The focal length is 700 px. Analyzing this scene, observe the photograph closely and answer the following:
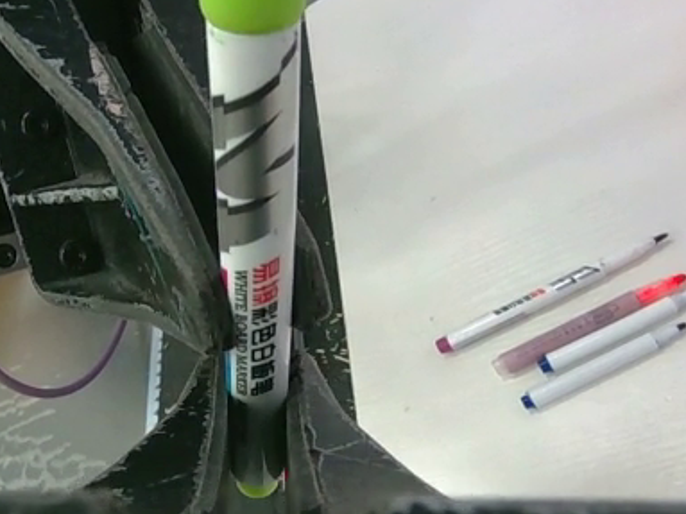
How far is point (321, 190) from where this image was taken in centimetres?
55.0

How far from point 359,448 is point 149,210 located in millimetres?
46

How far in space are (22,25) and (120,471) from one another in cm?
8.3

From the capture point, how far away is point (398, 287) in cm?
46.3

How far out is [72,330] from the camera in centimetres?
61.3

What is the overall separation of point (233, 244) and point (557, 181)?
1.262 feet

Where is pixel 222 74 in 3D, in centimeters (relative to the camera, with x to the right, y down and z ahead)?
(-1.3, -1.9, 7.4)

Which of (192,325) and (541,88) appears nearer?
(192,325)

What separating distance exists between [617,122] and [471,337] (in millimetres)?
161

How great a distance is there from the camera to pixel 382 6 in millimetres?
631

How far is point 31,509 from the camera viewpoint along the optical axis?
33 mm

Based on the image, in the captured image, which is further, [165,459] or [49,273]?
[49,273]

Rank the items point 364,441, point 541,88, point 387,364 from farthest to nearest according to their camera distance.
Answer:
point 541,88, point 387,364, point 364,441

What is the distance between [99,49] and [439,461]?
1.043 ft

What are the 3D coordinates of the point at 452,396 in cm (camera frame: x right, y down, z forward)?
(6.1, 8.0, 40.3)

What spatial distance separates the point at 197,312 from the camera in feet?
0.334

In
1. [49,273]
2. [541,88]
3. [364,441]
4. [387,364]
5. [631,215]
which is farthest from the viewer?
[541,88]

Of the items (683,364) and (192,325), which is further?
(683,364)

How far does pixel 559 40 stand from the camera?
0.504 metres

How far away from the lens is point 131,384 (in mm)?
537

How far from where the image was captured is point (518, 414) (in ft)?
1.244

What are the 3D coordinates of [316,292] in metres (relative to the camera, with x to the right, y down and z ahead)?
(-0.005, 0.006, 0.113)

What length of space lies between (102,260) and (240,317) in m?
0.063
